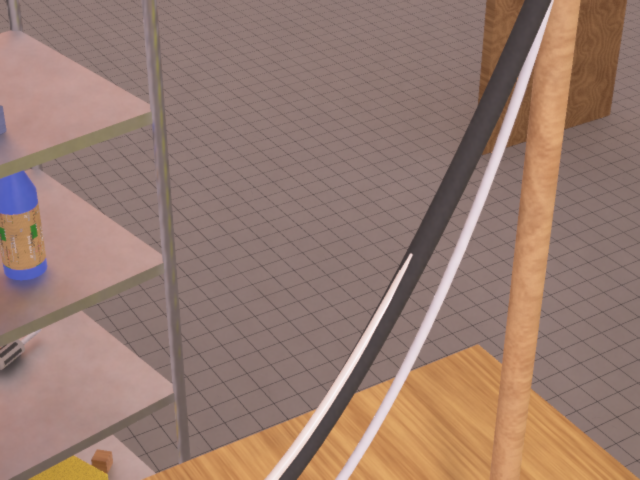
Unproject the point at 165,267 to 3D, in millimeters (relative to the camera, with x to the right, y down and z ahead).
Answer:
(-190, 34, 1457)

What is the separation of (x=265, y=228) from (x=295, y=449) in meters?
2.18

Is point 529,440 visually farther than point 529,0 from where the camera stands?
Yes

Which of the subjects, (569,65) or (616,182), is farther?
(616,182)

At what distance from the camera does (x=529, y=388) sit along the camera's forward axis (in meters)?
0.67

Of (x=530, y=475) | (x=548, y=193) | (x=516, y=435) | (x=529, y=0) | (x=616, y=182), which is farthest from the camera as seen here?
(x=616, y=182)

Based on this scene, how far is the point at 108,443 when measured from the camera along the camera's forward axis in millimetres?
1783

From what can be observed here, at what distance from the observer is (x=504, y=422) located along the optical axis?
26.66 inches

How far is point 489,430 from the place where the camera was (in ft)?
2.89

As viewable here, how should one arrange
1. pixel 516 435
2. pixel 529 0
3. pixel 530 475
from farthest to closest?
pixel 530 475 → pixel 516 435 → pixel 529 0

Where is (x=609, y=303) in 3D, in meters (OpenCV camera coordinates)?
(0.606, 0.133, 2.478)

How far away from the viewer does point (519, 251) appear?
617 millimetres

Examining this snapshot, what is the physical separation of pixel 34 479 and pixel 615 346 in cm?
121.2

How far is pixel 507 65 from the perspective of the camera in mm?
536

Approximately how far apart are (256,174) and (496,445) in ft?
7.48

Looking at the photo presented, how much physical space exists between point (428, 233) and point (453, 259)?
0.03 meters

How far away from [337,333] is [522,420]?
171.4 centimetres

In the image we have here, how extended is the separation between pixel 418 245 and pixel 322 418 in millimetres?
92

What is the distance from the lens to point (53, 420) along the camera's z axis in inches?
59.71

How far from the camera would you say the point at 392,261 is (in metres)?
2.61

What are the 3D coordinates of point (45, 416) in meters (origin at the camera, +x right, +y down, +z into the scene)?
(-0.353, 0.227, 1.523)

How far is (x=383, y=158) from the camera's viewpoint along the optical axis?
301.2 cm

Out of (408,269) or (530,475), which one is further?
(530,475)
